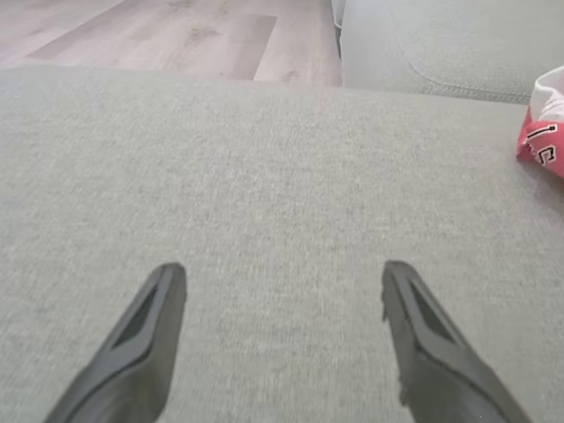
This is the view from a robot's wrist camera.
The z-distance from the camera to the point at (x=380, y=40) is 33.7 inches.
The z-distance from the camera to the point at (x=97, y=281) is 8.0 inches.
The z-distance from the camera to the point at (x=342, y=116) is 14.3 inches.
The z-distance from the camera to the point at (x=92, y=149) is 11.7 inches.
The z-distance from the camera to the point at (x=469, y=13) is 32.1 inches.
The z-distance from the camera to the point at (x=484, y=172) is 11.6 inches.
